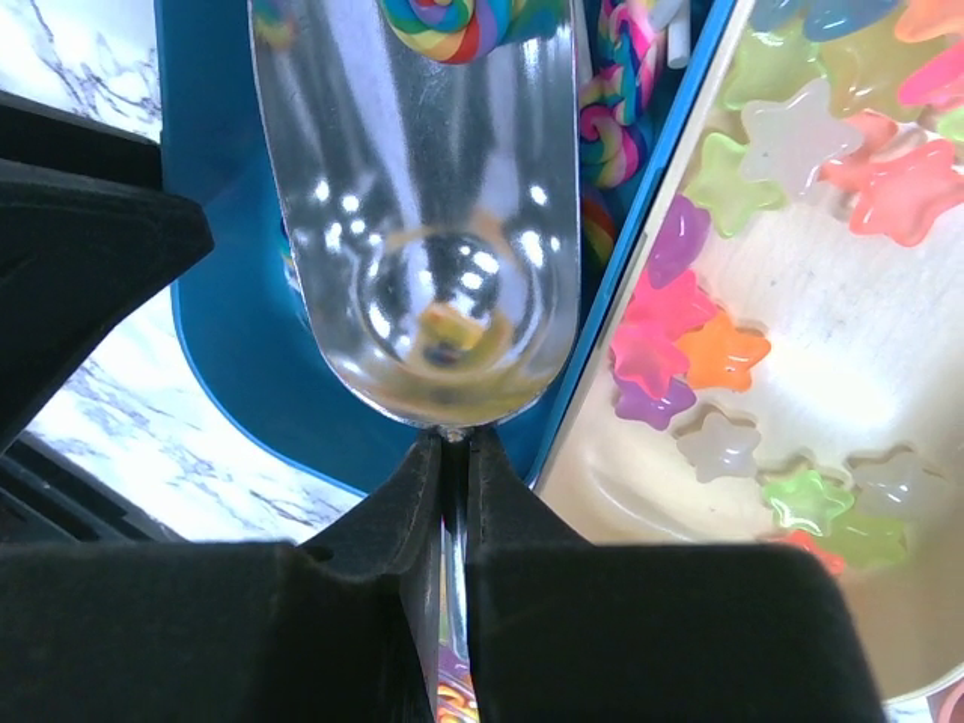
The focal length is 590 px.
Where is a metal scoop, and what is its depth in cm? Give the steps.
Location: (424, 226)
Opposite edges: (413, 52), (426, 427)
Apparent size = √((426 - 413)² + (427 - 52)²) = 375 px
Physical size ≈ 7.3 cm
Distance = focal length × physical size / apparent size = 590 × 7.3 / 375 = 11.5 cm
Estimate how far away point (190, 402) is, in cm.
23.8
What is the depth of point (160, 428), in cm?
25.4
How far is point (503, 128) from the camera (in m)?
0.10
